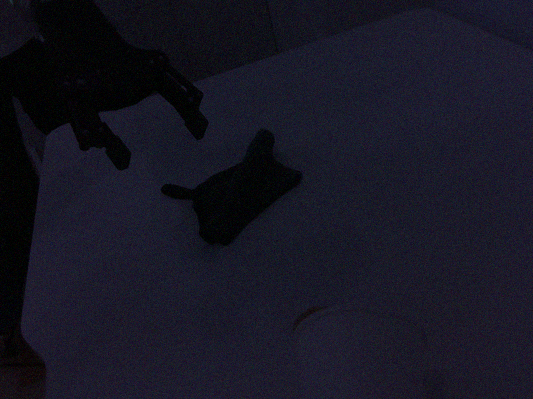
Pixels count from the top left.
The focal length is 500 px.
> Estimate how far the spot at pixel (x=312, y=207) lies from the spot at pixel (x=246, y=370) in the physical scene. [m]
Roughly 0.165 m.
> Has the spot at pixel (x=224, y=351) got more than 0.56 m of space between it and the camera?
Nope.
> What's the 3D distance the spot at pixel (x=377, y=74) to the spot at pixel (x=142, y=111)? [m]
Roughly 0.315 m.
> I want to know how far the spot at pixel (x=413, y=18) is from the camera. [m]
Roughly 0.720 m.
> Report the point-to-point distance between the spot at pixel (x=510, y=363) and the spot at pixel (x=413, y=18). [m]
Roughly 0.550 m.
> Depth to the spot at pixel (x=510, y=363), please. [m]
Roughly 0.304 m.
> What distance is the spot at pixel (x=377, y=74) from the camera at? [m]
Roughly 0.617 m.
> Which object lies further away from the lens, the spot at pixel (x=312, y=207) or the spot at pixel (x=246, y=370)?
The spot at pixel (x=312, y=207).
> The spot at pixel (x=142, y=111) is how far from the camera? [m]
Roughly 0.688 m.
